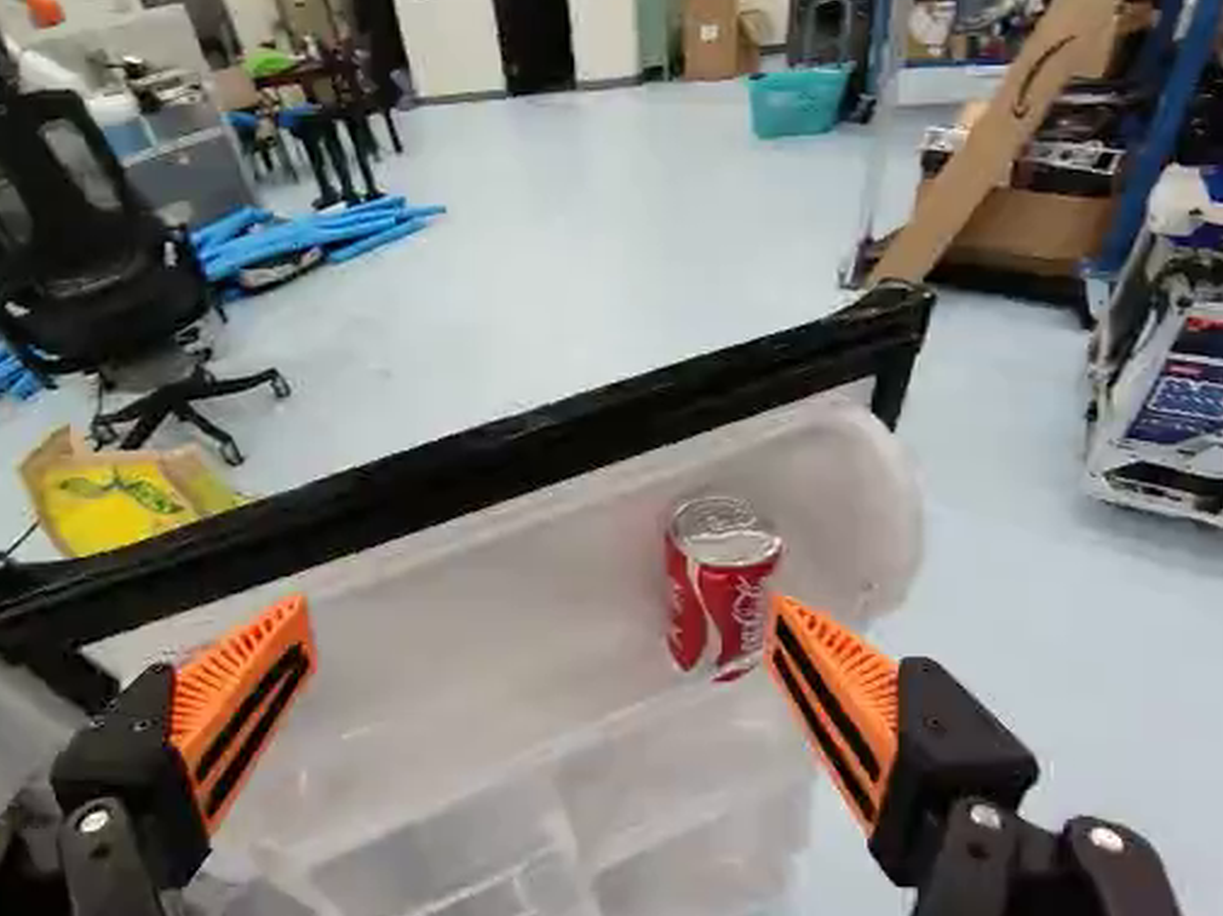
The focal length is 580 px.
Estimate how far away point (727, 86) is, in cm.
496.2
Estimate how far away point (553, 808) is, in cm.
35.6
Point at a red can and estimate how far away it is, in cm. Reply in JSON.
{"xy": [722, 551], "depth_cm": 28.0}
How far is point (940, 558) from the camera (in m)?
1.124
